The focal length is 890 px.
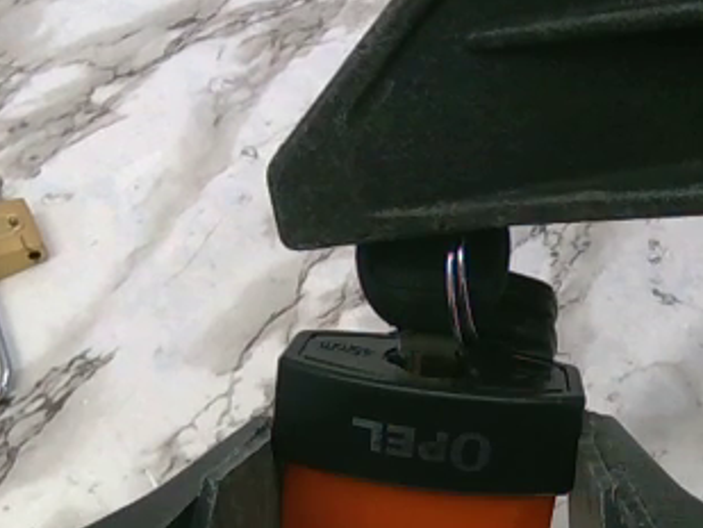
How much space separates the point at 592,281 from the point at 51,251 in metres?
0.208

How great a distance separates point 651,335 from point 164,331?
0.575 feet

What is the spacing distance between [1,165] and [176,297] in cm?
11.0

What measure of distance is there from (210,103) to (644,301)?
8.07 inches

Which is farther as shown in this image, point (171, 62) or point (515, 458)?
point (171, 62)

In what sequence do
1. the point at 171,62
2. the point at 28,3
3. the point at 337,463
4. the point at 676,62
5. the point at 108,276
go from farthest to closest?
the point at 28,3
the point at 171,62
the point at 108,276
the point at 337,463
the point at 676,62

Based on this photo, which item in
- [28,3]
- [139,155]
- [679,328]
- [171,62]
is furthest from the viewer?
[28,3]

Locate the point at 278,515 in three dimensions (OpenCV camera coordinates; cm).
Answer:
(-1.1, 3.7, 13.2)

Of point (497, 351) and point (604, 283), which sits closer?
point (497, 351)

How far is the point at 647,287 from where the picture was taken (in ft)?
1.040

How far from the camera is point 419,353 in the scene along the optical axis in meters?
0.132

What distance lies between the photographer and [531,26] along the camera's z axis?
0.360ft

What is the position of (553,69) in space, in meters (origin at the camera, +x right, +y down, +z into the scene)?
(0.026, -0.024, 0.112)

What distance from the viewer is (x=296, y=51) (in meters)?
0.416

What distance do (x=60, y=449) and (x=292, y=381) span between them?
206mm

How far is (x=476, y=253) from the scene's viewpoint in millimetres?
126

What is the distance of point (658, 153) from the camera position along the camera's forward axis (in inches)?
4.45

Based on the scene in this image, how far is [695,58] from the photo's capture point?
0.356 feet

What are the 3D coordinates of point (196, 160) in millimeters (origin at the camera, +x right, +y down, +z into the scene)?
(-62, -42, 383)

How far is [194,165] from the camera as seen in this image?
0.381 meters

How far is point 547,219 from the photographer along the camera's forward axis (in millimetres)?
116

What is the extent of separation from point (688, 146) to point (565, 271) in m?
0.218

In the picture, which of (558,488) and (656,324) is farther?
(656,324)
